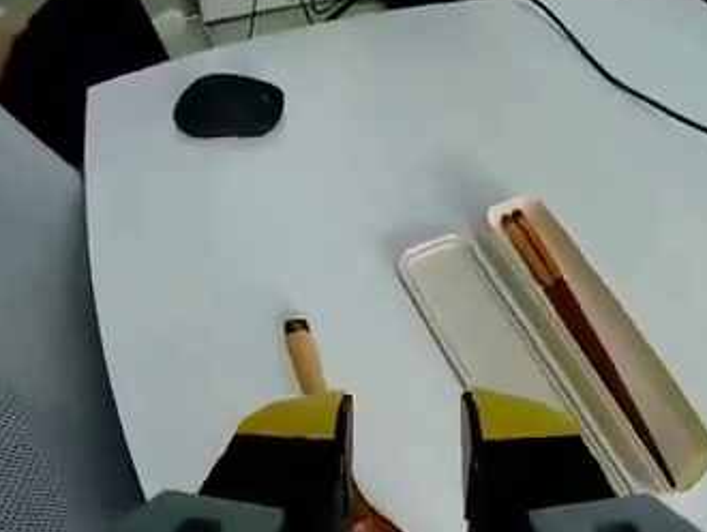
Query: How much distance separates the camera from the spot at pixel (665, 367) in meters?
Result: about 0.242 meters
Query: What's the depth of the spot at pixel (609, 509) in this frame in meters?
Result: about 0.059 meters
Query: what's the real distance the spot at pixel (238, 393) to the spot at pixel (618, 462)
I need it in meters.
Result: about 0.236 meters
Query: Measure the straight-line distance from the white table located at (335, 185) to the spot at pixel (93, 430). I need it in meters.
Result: about 0.255 meters
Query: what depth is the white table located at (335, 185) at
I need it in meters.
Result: about 0.345 meters
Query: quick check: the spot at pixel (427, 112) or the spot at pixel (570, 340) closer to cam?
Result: the spot at pixel (570, 340)
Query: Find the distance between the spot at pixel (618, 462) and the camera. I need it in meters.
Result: about 0.233 meters
